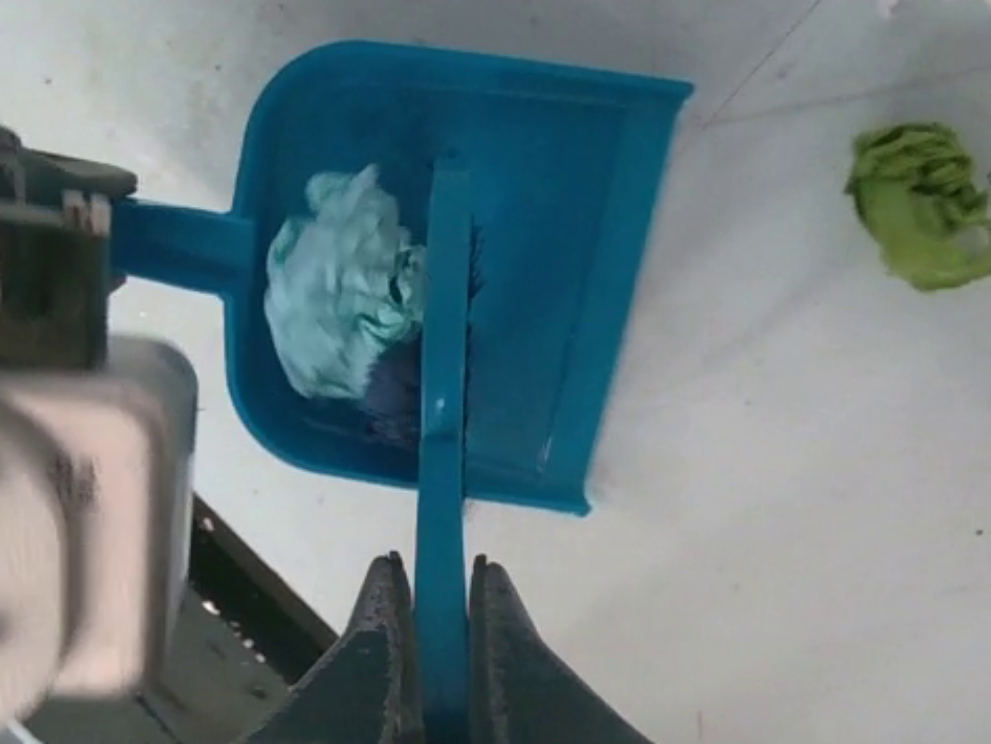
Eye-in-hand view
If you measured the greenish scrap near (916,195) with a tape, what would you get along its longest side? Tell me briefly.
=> That's around 1.8 inches.
